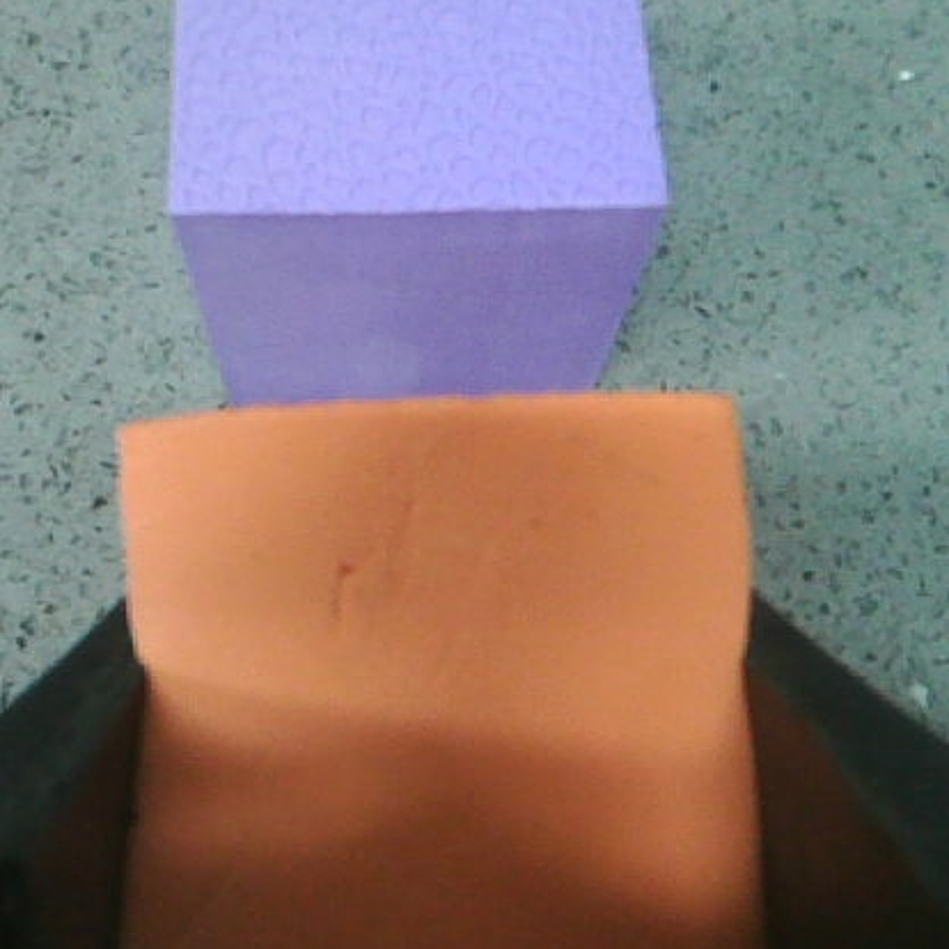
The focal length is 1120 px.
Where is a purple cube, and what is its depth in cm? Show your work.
Pixel: (420, 179)
Edges: (173, 154), (661, 154)
Apparent size = 661 - 173 = 488 px
Physical size ≈ 5.9 cm
Depth = focal length * physical size / apparent size = 1120 * 5.9 / 488 = 13.5 cm
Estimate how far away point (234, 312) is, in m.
0.155
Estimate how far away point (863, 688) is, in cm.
9.3
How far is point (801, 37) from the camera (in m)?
0.223
